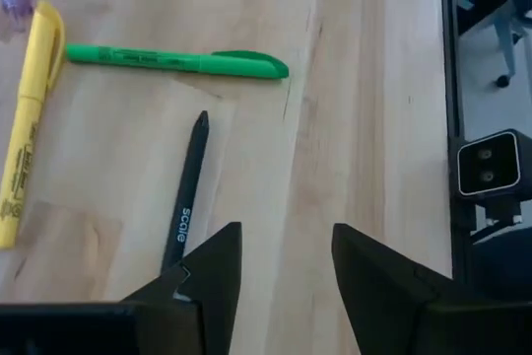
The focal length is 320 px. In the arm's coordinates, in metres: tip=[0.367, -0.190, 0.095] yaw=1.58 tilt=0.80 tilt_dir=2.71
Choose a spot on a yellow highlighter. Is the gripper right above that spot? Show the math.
Yellow highlighter: at (24, 128)
Where the gripper would land: (218, 262)
Gap right in the picture ≈ -0.104 m
Gap up in the picture ≈ 0.059 m
Picture right, in the arm's axes = (cos(yaw), sin(yaw)) = (cos(1.58), sin(1.58)) = (-0.009, 1.000)
Picture up, in the arm's axes = (-sin(yaw), cos(yaw)) = (-1.000, -0.009)
Move = gap right × picture right + gap up × picture up = -0.104 × (-0.009, 1.000) + 0.059 × (-1.000, -0.009) = (-0.058, -0.105) m
Goal = tip + move = (0.367, -0.190) + (-0.058, -0.105) = (0.309, -0.295) m
Length of the move = √((-0.058)² + (-0.105)²) = 0.120 m
Lined up (within 0.02 m)? 0.120 ≥ 0.02, so no
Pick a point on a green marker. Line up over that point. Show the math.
Green marker: at (177, 62)
Where the gripper would land: (218, 262)
Gap right in the picture ≈ -0.035 m
Gap up in the picture ≈ 0.118 m
Picture right, in the arm's axes = (cos(yaw), sin(yaw)) = (cos(1.58), sin(1.58)) = (-0.009, 1.000)
Picture up, in the arm's axes = (-sin(yaw), cos(yaw)) = (-1.000, -0.009)
Move = gap right × picture right + gap up × picture up = -0.035 × (-0.009, 1.000) + 0.118 × (-1.000, -0.009) = (-0.118, -0.036) m
Goal = tip + move = (0.367, -0.190) + (-0.118, -0.036) = (0.249, -0.226) m
Length of the move = √((-0.118)² + (-0.036)²) = 0.123 m
Lined up to begin with (within 0.02 m)? 0.123 ≥ 0.02, so no
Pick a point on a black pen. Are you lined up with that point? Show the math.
Black pen: at (185, 205)
Where the gripper would land: (218, 262)
Gap right in the picture ≈ -0.022 m
Gap up in the picture ≈ 0.029 m
Picture right, in the arm's axes = (cos(yaw), sin(yaw)) = (cos(1.58), sin(1.58)) = (-0.009, 1.000)
Picture up, in the arm's axes = (-sin(yaw), cos(yaw)) = (-1.000, -0.009)
Move = gap right × picture right + gap up × picture up = -0.022 × (-0.009, 1.000) + 0.029 × (-1.000, -0.009) = (-0.029, -0.022) m
Goal = tip + move = (0.367, -0.190) + (-0.029, -0.022) = (0.338, -0.212) m
Length of the move = √((-0.029)² + (-0.022)²) = 0.036 m
Lined up (within 0.02 m)? 0.036 ≥ 0.02, so no
